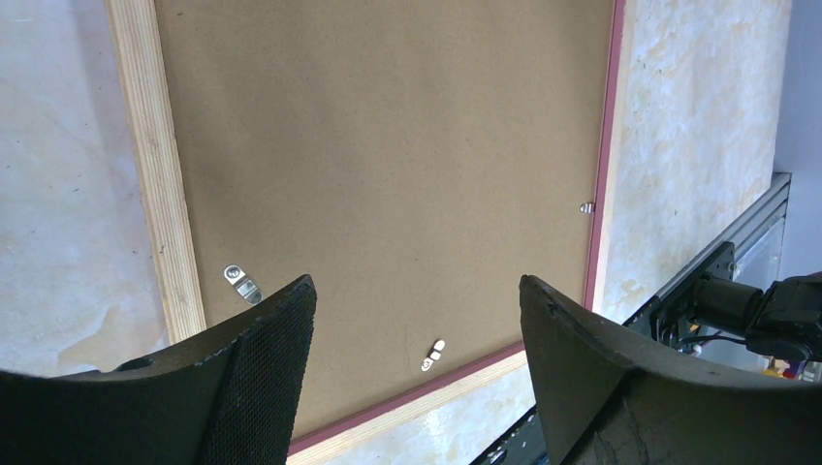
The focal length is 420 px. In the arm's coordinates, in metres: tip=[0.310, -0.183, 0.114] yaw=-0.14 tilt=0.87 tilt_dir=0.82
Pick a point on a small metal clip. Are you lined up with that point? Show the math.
Small metal clip: at (235, 275)
Where the gripper would land if it went straight down: (316, 238)
Error right in the picture ≈ -0.043 m
Error up in the picture ≈ -0.014 m
Picture right, in the arm's axes = (cos(yaw), sin(yaw)) = (cos(-0.14), sin(-0.14)) = (0.990, -0.140)
Picture up, in the arm's axes = (-sin(yaw), cos(yaw)) = (0.140, 0.990)
Move = error right × picture right + error up × picture up = -0.043 × (0.990, -0.140) + (-0.014) × (0.140, 0.990) = (-0.045, -0.008) m
Target = tip + move = (0.310, -0.183) + (-0.045, -0.008) = (0.265, -0.191) m
Distance to move = √((-0.045)² + (-0.008)²) = 0.046 m
Lined up (within 0.02 m)? 0.046 ≥ 0.02, so no
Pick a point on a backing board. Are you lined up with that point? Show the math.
Backing board: at (389, 121)
Where the gripper would land if it went straight down: (316, 238)
Error right in the picture ≈ 0.045 m
Error up in the picture ≈ 0.064 m
Picture right, in the arm's axes = (cos(yaw), sin(yaw)) = (cos(-0.14), sin(-0.14)) = (0.990, -0.140)
Picture up, in the arm's axes = (-sin(yaw), cos(yaw)) = (0.140, 0.990)
Move = error right × picture right + error up × picture up = 0.045 × (0.990, -0.140) + 0.064 × (0.140, 0.990) = (0.054, 0.057) m
Target = tip + move = (0.310, -0.183) + (0.054, 0.057) = (0.364, -0.126) m
Distance to move = √(0.054² + 0.057²) = 0.079 m
Lined up (within 0.02 m)? 0.079 ≥ 0.02, so no
